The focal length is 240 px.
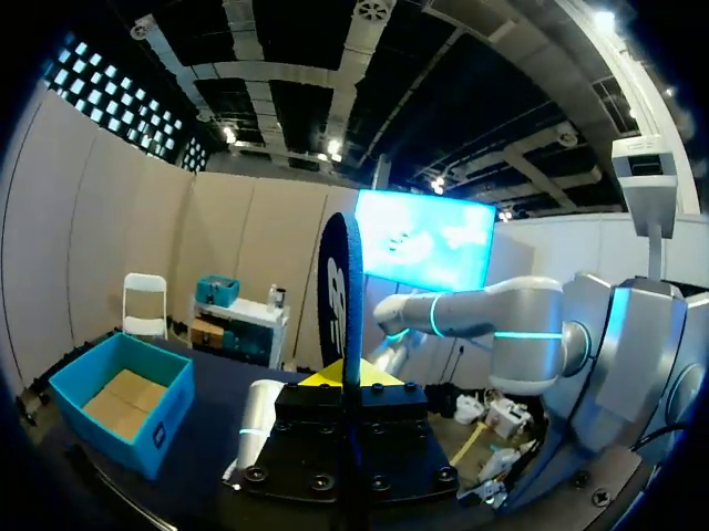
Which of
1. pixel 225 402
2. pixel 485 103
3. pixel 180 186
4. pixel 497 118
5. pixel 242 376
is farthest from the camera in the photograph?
pixel 497 118

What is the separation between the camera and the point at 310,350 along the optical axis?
207.6 centimetres

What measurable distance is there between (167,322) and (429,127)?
6.587m

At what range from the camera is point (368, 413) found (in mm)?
73

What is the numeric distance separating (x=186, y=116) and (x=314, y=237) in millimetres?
7424

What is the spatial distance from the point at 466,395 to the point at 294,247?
2.458 metres

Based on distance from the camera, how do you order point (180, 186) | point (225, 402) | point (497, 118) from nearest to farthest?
point (225, 402)
point (180, 186)
point (497, 118)

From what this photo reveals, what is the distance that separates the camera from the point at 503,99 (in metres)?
3.159

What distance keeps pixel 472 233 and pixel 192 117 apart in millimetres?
8649

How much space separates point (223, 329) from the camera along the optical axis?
1566 millimetres

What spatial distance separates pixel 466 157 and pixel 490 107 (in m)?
2.058

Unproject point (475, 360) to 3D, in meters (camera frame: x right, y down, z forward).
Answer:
(1.380, 0.996, 2.231)

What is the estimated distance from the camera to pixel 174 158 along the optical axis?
200.84 inches

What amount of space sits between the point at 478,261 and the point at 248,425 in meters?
1.459

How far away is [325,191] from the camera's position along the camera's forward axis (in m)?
2.059

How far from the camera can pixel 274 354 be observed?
165.7 cm

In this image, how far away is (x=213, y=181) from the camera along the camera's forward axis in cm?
203.2

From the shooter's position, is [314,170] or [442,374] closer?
[442,374]

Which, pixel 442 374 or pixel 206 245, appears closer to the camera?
pixel 206 245

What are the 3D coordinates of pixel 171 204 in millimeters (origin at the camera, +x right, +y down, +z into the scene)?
(-1890, -701, 1831)

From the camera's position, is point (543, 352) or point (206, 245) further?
point (206, 245)

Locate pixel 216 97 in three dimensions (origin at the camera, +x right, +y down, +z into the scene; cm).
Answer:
(-396.2, -506.2, 454.5)

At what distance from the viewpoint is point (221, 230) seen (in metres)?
2.039
